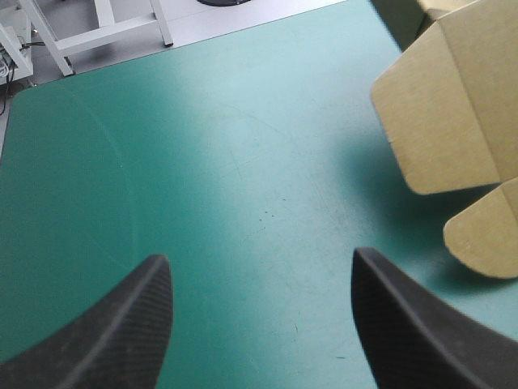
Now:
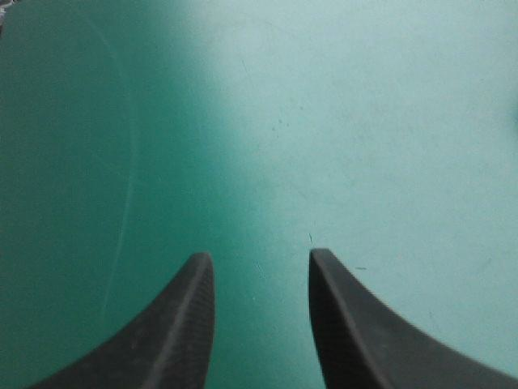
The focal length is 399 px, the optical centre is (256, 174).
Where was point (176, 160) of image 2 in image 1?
[173, 250]
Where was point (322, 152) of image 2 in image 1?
[304, 243]
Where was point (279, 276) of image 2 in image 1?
[268, 367]
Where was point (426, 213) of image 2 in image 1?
hidden
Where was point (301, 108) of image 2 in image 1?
[284, 199]
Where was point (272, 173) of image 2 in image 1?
[260, 264]
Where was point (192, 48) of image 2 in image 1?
[185, 138]
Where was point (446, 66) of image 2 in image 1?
hidden
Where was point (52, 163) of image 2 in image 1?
[56, 253]
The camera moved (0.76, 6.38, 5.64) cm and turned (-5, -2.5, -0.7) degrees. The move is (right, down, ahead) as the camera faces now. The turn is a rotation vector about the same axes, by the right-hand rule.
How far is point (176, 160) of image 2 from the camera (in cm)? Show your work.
In image 1: (173, 250)
Lens distortion: small
Without the rotation = (173, 250) rotated by (5, 2.5, 0.7) degrees = (191, 213)
Shift in y = 213 - 160 = 53 px
Pixels from centre = 213 - 174 = 39 px
Depth = (focal length · move down - pixels from centre · move ahead) / shift = (399 · 6.38 - 39 · 5.64) / 53 = (2545.62 - 219.96) / 53 = 2325.66 / 53 = 43.9 cm
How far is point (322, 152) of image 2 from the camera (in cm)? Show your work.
In image 1: (304, 243)
Lens distortion: small
Without the rotation = (304, 243) rotated by (5, 2.5, 0.7) degrees = (321, 209)
Shift in y = 209 - 152 = 57 px
Pixels from centre = 209 - 174 = 35 px
Depth = (focal length · move down - pixels from centre · move ahead) / shift = (399 · 6.38 - 35 · 5.64) / 57 = (2545.62 - 197.4) / 57 = 2348.22 / 57 = 41.2 cm
